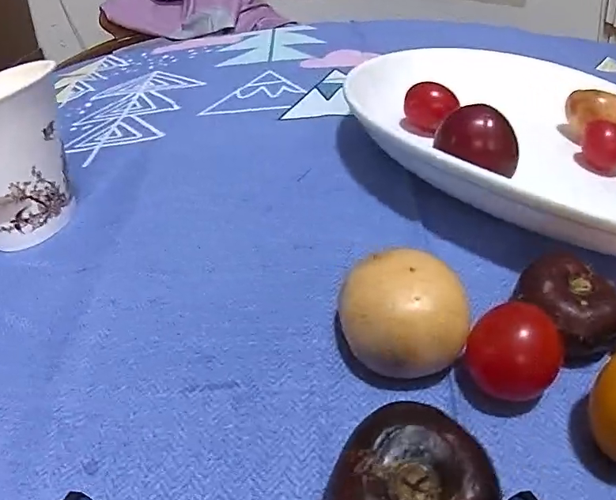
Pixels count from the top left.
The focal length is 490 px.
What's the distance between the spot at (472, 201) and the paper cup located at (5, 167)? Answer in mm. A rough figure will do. That's roughly 205 mm.
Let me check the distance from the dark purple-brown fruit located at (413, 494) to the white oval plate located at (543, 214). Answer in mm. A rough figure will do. It's about 120 mm.
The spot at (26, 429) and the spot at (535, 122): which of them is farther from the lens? The spot at (535, 122) is deeper.
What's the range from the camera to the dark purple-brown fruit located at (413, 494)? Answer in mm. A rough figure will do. It's roughly 96 mm from the lens.
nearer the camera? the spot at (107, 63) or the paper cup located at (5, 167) The closer one is the paper cup located at (5, 167).
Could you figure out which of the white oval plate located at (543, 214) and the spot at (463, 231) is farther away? The spot at (463, 231), it's more distant.
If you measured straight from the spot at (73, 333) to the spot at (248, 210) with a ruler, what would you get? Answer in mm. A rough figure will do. 98 mm or so.
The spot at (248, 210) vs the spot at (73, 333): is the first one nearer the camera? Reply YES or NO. NO
